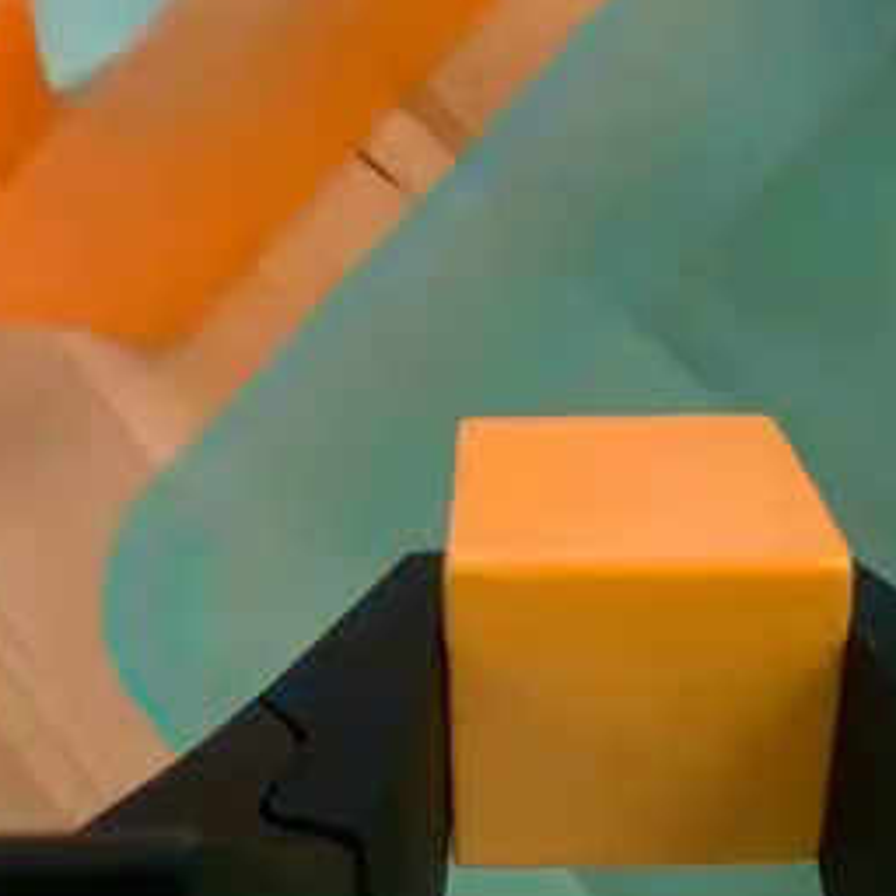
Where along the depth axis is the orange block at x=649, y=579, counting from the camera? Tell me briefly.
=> Somewhere near 8.3 cm.
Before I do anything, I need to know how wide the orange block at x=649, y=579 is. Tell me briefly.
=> Close to 3.0 cm.
